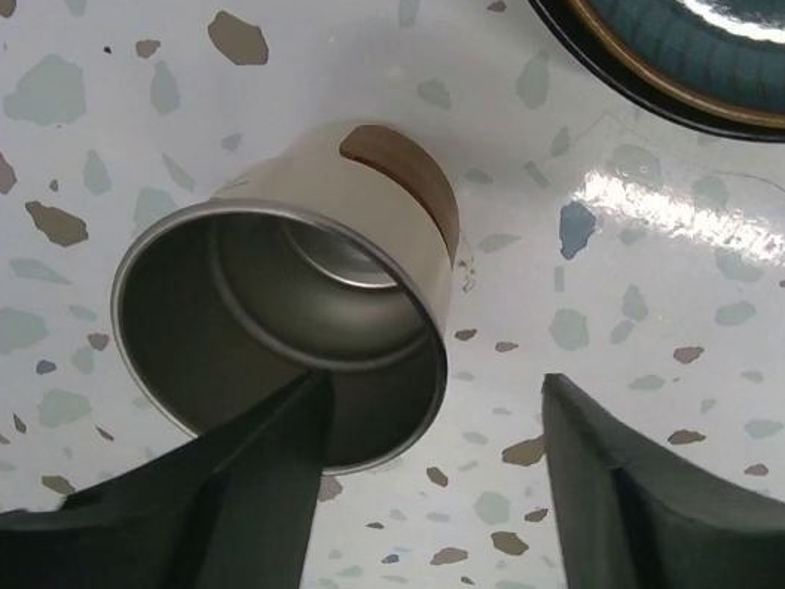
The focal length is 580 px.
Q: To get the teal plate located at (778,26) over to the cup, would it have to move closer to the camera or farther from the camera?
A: Farther
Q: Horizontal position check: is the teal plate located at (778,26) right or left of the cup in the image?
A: Right
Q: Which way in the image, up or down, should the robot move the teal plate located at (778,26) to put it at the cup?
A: Down
